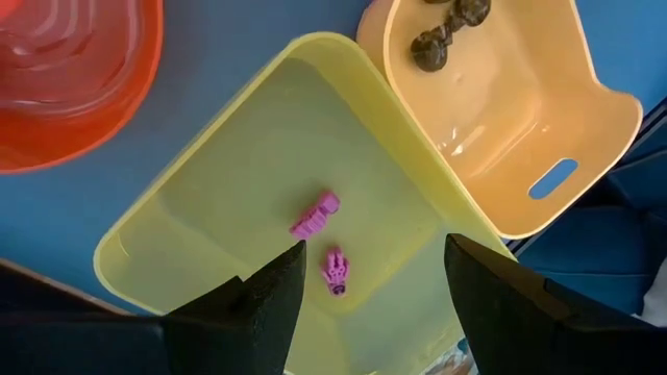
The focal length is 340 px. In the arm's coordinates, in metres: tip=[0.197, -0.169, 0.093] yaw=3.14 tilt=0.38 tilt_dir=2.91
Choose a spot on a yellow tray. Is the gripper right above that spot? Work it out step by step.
Yellow tray: at (208, 229)
Spot straight below the gripper: (292, 157)
Offset right in the picture ≈ -0.052 m
Offset up in the picture ≈ -0.039 m
Picture right, in the arm's axes = (cos(yaw), sin(yaw)) = (cos(3.14), sin(3.14)) = (-1.000, 0.002)
Picture up, in the arm's axes = (-sin(yaw), cos(yaw)) = (-0.002, -1.000)
Move = offset right · picture right + offset up · picture up = -0.052 · (-1.000, 0.002) + (-0.039) · (-0.002, -1.000) = (0.052, 0.039) m
Target = tip + move = (0.197, -0.169) + (0.052, 0.039) = (0.249, -0.130) m
Distance to move = √(0.052² + 0.039²) = 0.065 m
Lined up (within 0.02 m)? 0.065 ≥ 0.02, so no
